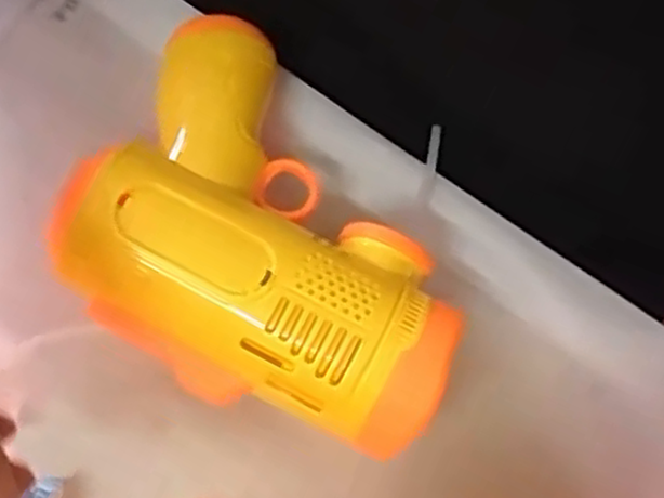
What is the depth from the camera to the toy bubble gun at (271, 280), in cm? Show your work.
Edge pixels: (85, 159), (429, 421)
Real size parallel to the image plane ≈ 15.1 cm
Size in the image = √((429 - 85)² + (421 - 159)²) = 432 px
Focal length ≈ 830 px
Depth = focal length × real size / size in the image = 830 × 15.1 / 432 = 29.0 cm
